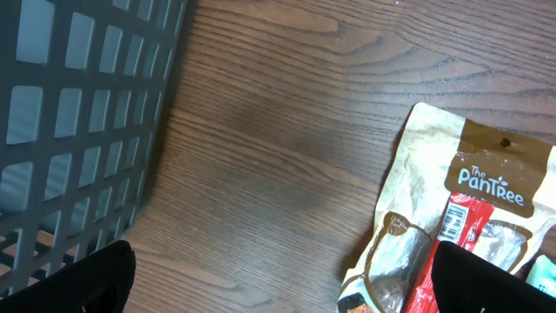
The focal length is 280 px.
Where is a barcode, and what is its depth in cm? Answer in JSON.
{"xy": [456, 212], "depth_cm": 22.6}
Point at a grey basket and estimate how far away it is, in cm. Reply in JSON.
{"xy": [88, 51], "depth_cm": 13.8}
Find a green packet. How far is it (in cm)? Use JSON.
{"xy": [541, 278], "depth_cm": 23.8}
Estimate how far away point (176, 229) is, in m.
0.310
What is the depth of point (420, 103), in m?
0.246
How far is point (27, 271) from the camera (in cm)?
14.7
